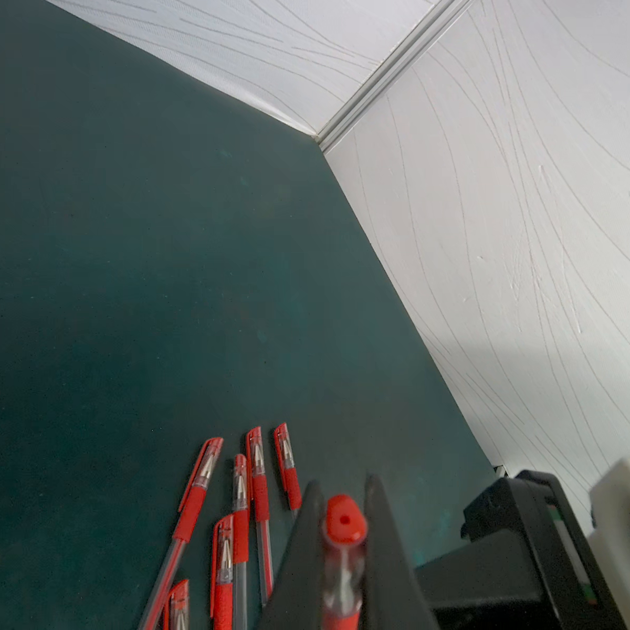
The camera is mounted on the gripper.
[request] Give the horizontal offset in the image from the fingertips to the outermost pen at (196, 491).
[reply] 9.2 centimeters to the left
[request] The outermost pen at (196, 491) is how far from the camera?
[reply] roughly 23.0 centimeters
